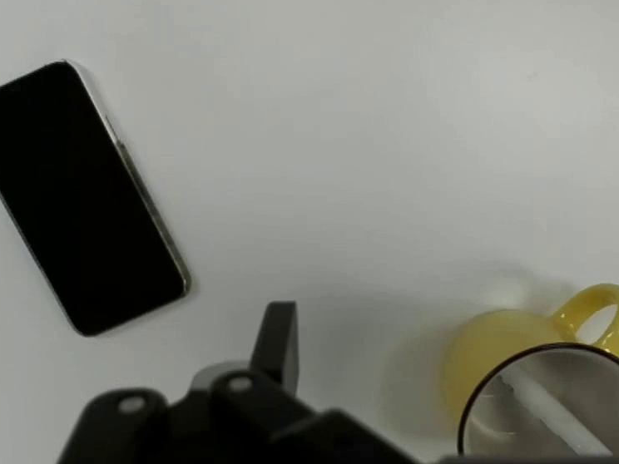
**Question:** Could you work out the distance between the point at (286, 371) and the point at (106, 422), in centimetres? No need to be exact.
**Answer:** 4 cm

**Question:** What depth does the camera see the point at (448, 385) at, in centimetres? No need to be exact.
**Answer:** 34 cm

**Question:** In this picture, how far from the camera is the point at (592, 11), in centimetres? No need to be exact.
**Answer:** 34 cm

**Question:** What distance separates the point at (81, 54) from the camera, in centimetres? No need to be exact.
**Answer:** 35 cm

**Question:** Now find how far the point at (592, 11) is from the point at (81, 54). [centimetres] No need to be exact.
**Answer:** 28 cm

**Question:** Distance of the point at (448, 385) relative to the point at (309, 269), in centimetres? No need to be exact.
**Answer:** 10 cm

